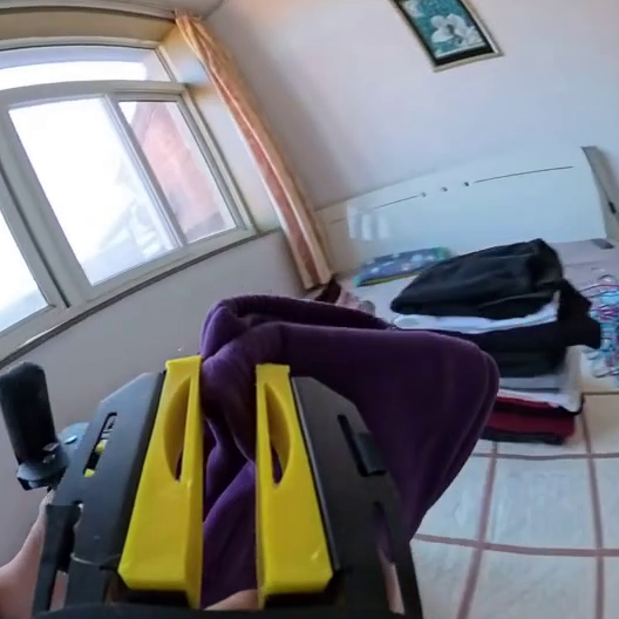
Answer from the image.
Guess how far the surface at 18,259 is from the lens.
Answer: approximately 103.1 cm
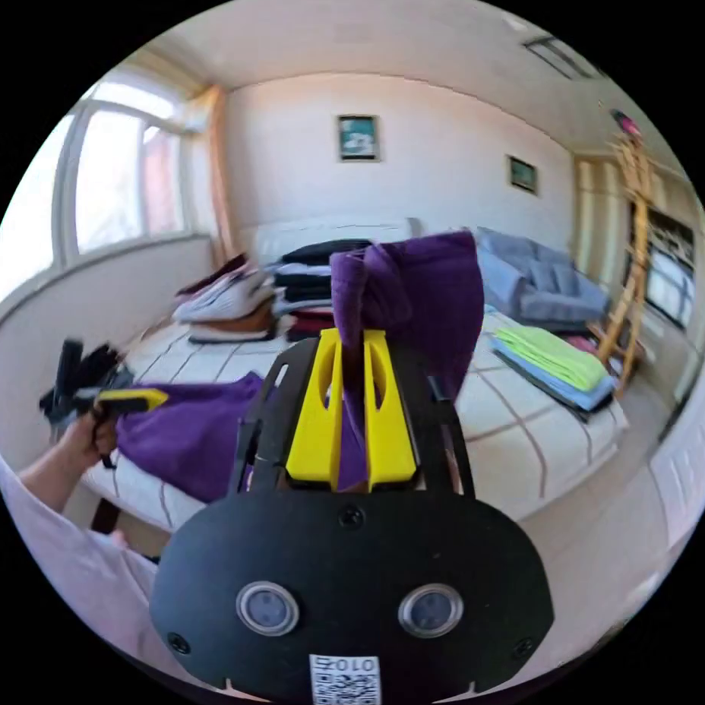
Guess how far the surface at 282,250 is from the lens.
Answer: approximately 197.0 cm
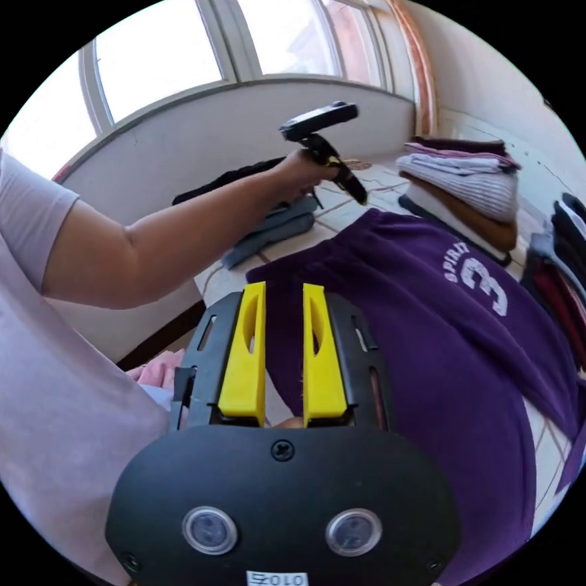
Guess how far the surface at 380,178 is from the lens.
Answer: approximately 66.9 cm
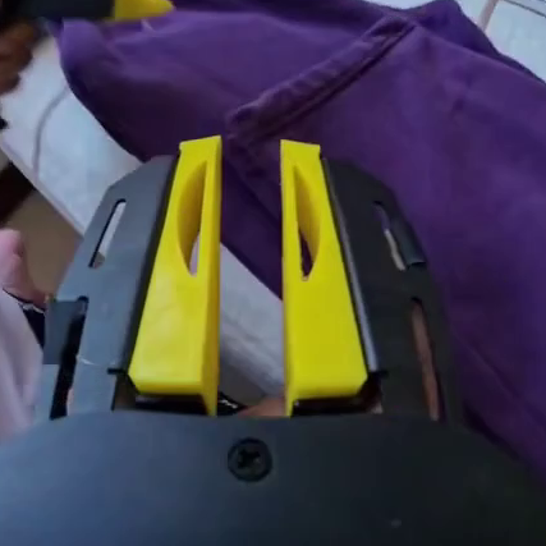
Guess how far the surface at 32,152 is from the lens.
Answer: approximately 35.5 cm
